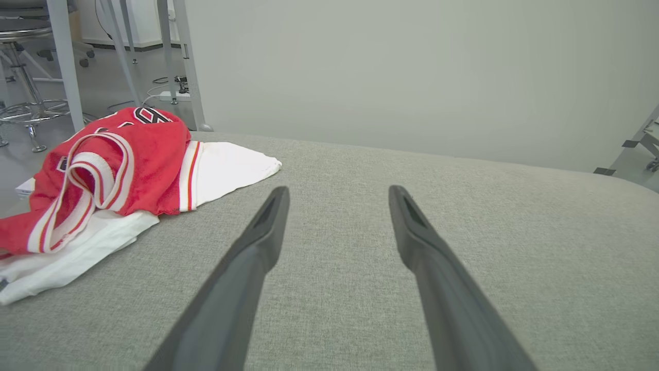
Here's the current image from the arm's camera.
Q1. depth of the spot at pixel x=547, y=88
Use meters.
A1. It's 0.581 m away.

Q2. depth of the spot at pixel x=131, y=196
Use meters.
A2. It's 0.244 m away.

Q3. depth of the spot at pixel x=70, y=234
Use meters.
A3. It's 0.212 m away.

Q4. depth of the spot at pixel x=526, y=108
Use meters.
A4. It's 0.613 m away.

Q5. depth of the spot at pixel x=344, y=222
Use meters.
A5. It's 0.281 m away.

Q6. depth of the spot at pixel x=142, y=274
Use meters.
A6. It's 0.211 m away.

